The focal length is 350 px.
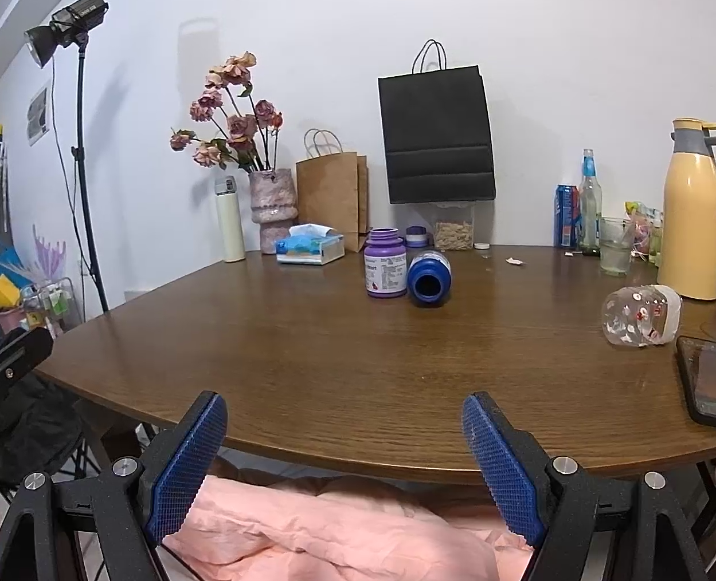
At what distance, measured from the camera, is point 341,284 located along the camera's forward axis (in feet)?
2.030

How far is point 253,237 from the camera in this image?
1066 millimetres

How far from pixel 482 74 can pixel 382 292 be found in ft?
2.239

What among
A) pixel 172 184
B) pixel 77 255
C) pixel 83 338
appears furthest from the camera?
pixel 77 255

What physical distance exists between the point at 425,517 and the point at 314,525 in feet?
0.280

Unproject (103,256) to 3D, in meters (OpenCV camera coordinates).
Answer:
(-1.203, -0.168, 1.350)

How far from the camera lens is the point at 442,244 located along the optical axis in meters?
0.843

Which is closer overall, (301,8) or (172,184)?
(301,8)

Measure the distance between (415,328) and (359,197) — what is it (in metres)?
0.543

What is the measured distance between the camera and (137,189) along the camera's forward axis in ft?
3.854

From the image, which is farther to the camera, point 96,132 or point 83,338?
point 96,132

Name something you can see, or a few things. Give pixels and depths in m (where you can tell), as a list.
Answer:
- purple jar [385,264]: 0.508 m
- brown wooden table [351,367]: 0.338 m
- blue bottle [429,279]: 0.487 m
- phone [715,382]
- yellow thermos jug [692,218]

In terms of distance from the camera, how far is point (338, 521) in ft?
0.730

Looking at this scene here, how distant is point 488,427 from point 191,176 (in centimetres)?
125.3

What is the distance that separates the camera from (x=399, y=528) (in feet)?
0.687

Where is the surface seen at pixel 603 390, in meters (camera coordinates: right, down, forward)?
(0.217, 0.086, 0.246)

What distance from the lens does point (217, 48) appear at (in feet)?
3.000

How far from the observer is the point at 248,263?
87.8 centimetres
